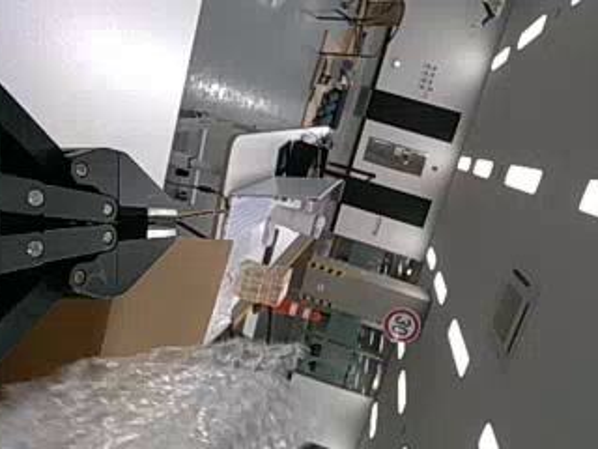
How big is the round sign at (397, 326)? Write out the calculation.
Actual size ≈ 46.0 cm
Edge pixels: (384, 326), (421, 326)
Apparent size = 421 − 384 = 37 px
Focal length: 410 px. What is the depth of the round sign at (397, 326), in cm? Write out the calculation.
Distance = focal length × actual size ÷ apparent size = 410 × 46.0 ÷ 37 = 509.7 cm
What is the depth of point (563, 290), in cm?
331.9
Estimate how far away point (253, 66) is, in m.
2.847
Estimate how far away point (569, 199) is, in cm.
373.8
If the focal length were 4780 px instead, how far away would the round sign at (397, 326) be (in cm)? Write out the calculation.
Distance = focal length × actual size ÷ apparent size = 4780 × 46.0 ÷ 37 = 5942.7 cm
